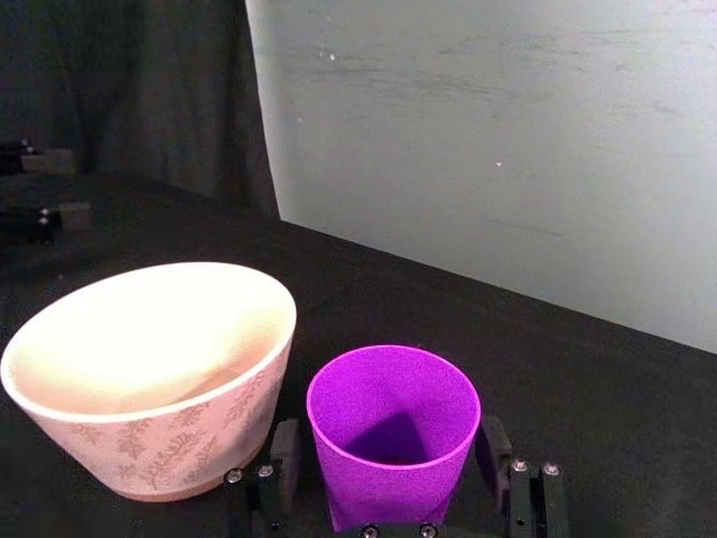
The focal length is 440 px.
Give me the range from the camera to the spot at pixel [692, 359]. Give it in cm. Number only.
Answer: 31.5
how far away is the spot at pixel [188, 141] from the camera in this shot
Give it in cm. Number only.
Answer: 84.9
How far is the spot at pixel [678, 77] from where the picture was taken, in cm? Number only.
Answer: 50.7
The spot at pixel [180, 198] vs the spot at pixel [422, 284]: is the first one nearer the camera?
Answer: no
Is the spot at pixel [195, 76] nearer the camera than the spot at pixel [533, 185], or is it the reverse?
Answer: spot at pixel [533, 185]
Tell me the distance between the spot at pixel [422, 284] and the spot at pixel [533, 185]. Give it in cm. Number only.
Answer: 34.3
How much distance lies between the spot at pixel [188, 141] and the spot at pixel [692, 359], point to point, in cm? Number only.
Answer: 84.0
